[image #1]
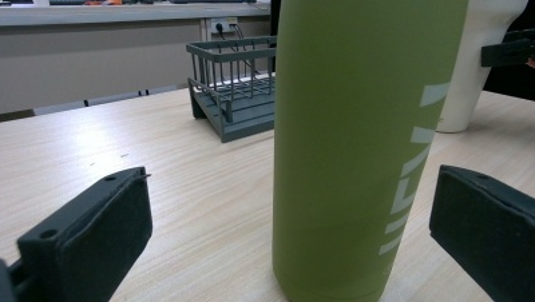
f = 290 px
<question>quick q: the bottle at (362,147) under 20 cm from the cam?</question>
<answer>yes</answer>
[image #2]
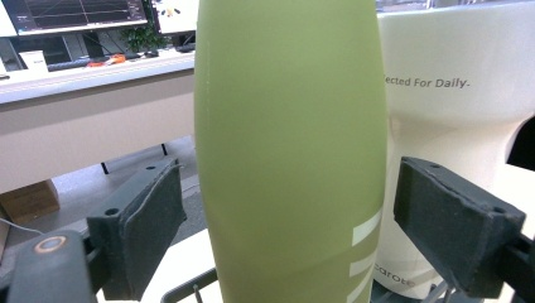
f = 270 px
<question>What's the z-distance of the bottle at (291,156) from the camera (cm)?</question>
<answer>5.5 cm</answer>
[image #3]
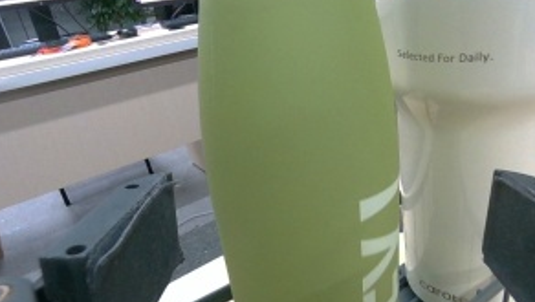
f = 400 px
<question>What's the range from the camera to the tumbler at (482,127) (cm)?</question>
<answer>17.2 cm</answer>
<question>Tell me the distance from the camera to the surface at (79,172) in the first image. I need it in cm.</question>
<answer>29.2 cm</answer>
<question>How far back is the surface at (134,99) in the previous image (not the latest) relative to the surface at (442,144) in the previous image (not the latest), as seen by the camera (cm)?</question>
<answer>114.2 cm</answer>
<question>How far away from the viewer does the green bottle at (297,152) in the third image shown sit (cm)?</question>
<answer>11.1 cm</answer>
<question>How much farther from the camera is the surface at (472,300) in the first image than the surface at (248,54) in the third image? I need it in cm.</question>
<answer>6.4 cm</answer>
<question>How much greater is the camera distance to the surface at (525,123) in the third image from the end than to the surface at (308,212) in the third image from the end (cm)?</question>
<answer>29.6 cm</answer>
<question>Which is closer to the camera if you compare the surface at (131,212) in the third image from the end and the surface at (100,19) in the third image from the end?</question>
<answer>the surface at (131,212) in the third image from the end</answer>
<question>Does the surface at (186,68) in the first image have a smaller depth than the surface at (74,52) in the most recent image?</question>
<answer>no</answer>
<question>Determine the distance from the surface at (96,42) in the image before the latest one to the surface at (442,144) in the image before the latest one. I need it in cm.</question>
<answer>180.5 cm</answer>
